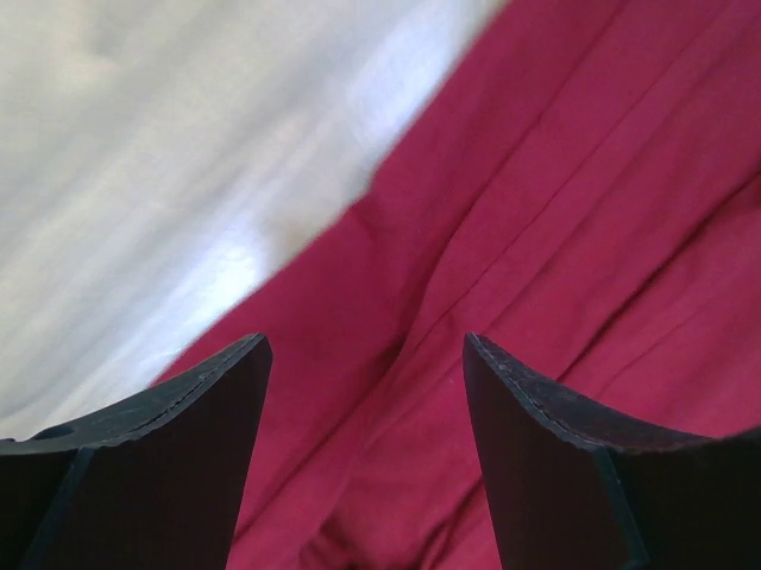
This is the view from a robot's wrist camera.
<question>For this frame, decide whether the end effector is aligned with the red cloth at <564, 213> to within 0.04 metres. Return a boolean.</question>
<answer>False</answer>
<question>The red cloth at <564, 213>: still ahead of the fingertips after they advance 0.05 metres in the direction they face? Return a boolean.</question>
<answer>True</answer>
